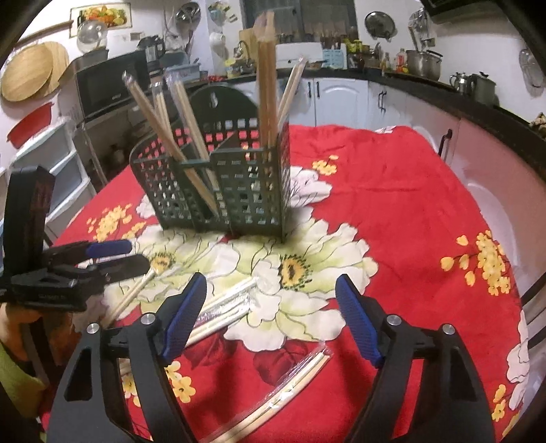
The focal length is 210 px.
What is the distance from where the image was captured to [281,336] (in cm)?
14.6

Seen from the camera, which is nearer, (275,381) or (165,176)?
(275,381)

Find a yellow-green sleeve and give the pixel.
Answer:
(14,382)

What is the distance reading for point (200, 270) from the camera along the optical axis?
201 mm

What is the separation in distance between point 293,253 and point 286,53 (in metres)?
2.138

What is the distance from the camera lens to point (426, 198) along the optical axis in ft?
0.771

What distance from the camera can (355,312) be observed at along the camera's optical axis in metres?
0.084

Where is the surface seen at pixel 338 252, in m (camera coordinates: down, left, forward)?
(0.029, -0.067, 0.198)

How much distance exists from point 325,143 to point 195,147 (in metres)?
0.277

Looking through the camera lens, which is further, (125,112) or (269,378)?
(125,112)

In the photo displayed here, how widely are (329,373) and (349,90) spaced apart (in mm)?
1622

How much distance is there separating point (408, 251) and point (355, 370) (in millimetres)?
129

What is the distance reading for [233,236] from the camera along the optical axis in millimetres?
239

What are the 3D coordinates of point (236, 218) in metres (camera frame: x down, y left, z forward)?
(-0.006, 0.038, 0.230)

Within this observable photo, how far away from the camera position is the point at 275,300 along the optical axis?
17.1 cm

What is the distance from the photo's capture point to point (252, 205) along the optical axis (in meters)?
0.209

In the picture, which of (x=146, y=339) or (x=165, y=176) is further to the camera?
(x=165, y=176)

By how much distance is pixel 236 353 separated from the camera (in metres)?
0.137
